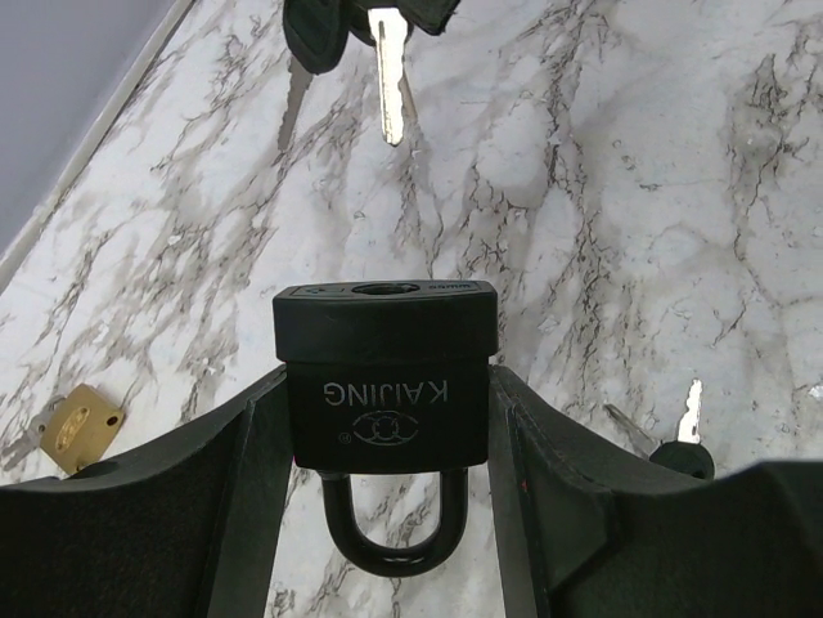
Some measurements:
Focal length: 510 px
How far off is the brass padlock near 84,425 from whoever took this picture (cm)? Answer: Around 31.8 centimeters.
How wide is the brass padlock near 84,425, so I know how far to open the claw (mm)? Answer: 43 millimeters
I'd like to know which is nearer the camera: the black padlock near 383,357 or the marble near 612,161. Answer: The black padlock is the nearer one.
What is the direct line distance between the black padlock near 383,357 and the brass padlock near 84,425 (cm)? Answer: Roughly 29.0 centimeters in a straight line.
